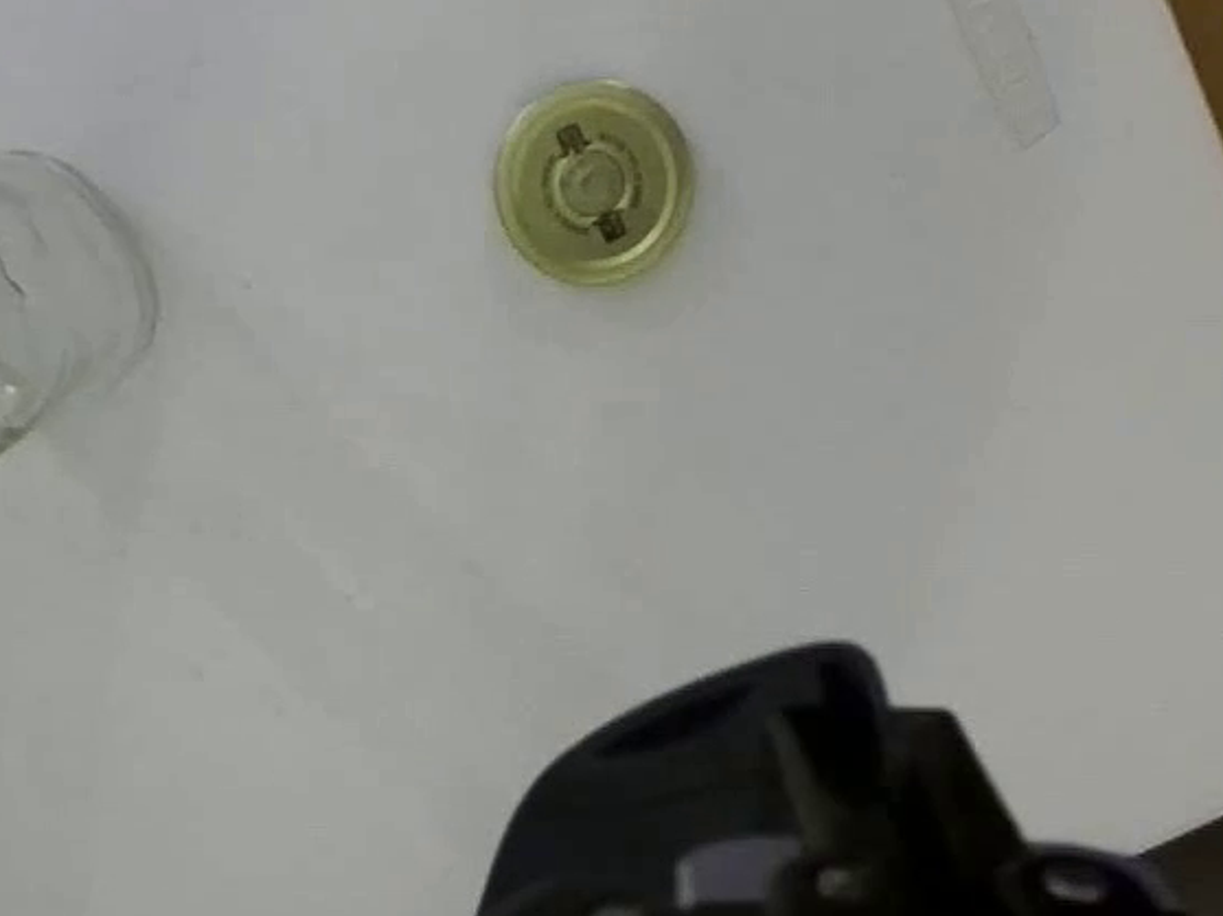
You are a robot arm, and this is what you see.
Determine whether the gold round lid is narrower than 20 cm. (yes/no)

yes

